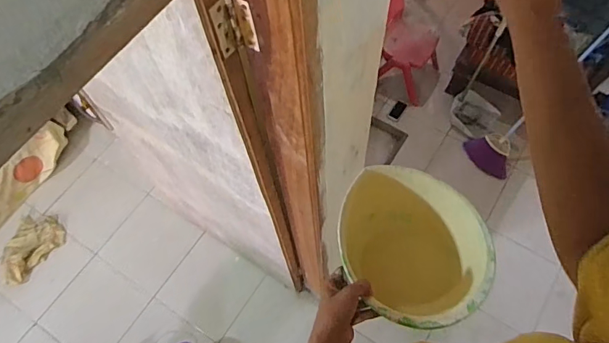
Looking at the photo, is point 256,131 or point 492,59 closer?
point 256,131

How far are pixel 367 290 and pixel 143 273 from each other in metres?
1.75

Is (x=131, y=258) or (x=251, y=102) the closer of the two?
(x=251, y=102)

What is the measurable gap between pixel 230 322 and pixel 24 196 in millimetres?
1118

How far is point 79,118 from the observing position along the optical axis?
225.6 centimetres

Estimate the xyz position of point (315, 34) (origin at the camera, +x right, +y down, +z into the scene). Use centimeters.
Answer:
(1.5, -19.0, 62.7)

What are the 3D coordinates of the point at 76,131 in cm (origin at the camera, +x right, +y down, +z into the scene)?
(-113.4, -19.8, 228.8)

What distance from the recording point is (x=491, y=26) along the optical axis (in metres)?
2.06

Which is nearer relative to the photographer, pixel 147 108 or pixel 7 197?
pixel 147 108

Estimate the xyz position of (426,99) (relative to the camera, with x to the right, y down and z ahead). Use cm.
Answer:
(67.8, -40.3, 251.3)

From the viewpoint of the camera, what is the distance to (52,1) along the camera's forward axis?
277 millimetres

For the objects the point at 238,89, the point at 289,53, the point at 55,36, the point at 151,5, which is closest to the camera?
the point at 55,36

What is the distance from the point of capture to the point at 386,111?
2431 mm

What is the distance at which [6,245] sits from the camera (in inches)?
80.85

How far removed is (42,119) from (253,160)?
63.5cm

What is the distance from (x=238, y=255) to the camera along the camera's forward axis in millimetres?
2154

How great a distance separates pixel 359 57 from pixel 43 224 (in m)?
1.88

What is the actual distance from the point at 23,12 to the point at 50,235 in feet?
6.99

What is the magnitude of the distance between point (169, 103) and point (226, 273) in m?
1.33

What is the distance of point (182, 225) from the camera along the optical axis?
2.16 meters

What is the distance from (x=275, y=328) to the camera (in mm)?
2042

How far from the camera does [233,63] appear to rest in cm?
70.8

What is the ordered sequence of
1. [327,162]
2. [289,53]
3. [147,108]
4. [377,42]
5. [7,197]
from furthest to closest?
[7,197] > [147,108] > [327,162] > [377,42] > [289,53]
